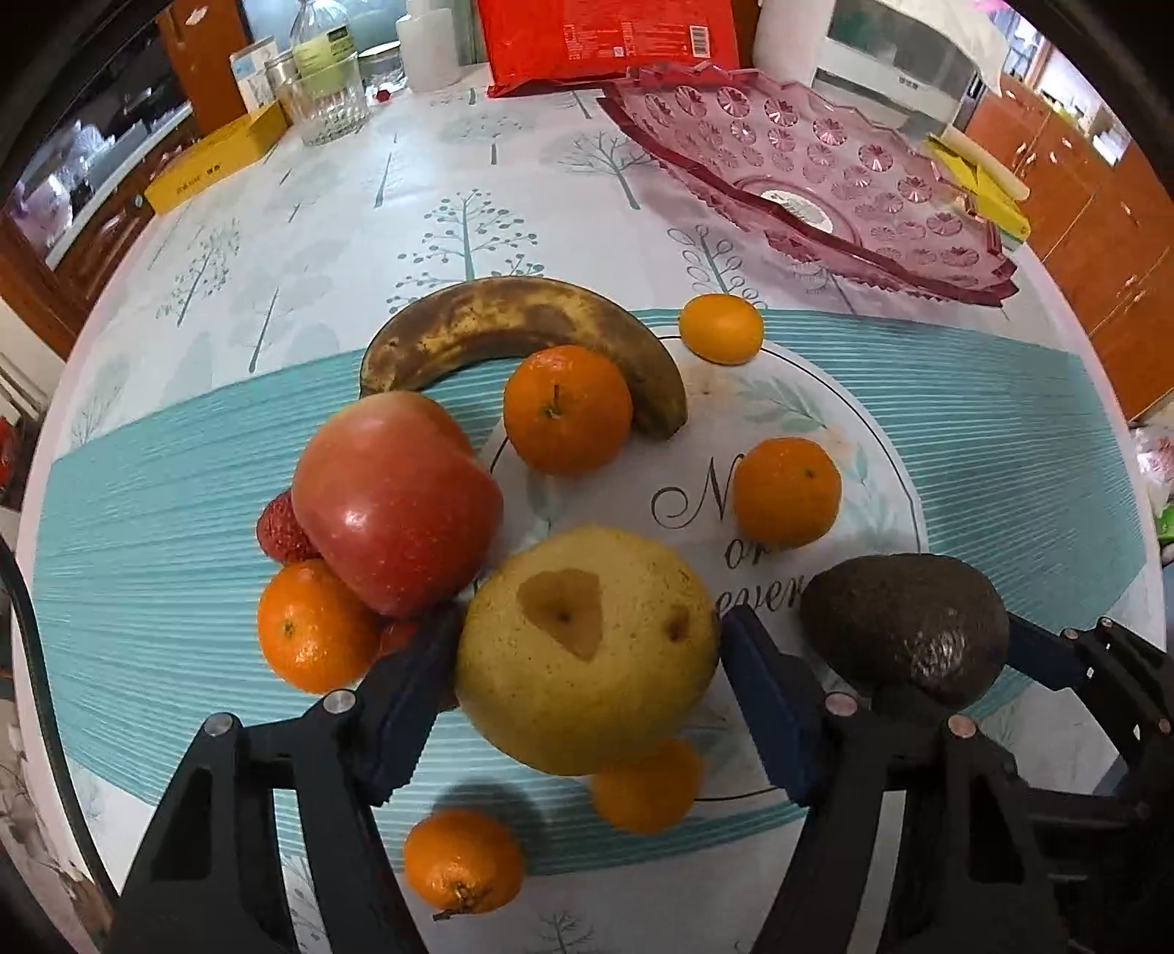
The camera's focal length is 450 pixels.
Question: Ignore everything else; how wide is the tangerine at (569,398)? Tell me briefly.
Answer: Roughly 4.3cm.

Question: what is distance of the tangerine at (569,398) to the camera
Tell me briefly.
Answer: 13.8cm.

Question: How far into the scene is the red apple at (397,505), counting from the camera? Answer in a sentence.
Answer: I'd estimate 11.0cm.

